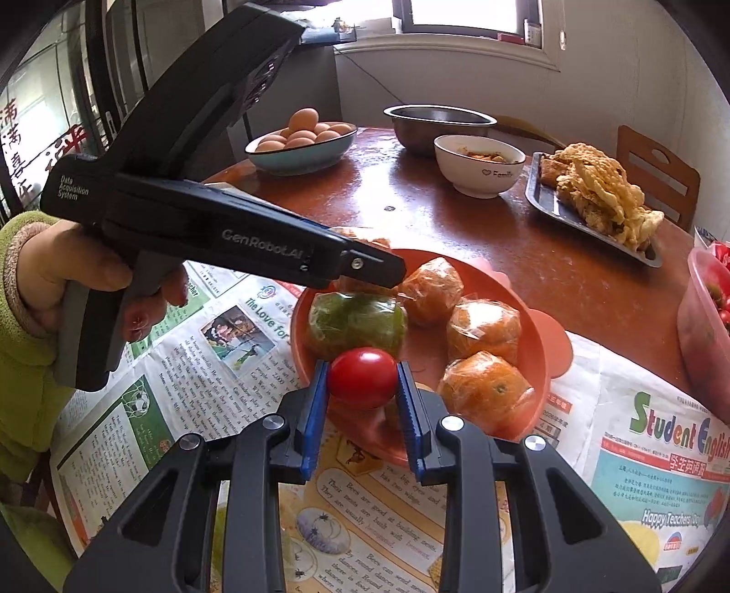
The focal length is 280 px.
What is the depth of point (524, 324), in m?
0.150
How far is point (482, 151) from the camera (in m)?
0.323
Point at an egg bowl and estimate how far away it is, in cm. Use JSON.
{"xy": [315, 157], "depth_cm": 35.7}
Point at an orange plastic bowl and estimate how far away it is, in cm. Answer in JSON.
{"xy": [424, 349], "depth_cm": 16.9}
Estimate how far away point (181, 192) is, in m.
0.063
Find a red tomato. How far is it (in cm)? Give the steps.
Pixel: (363, 375)
Opposite edges: (362, 347), (362, 409)
Span in the image = 409 − 347 = 62 px
Real span ≈ 2.6 cm
Distance from the camera = focal length × real span / span in the image = 280 × 2.6 / 62 = 11.7 cm
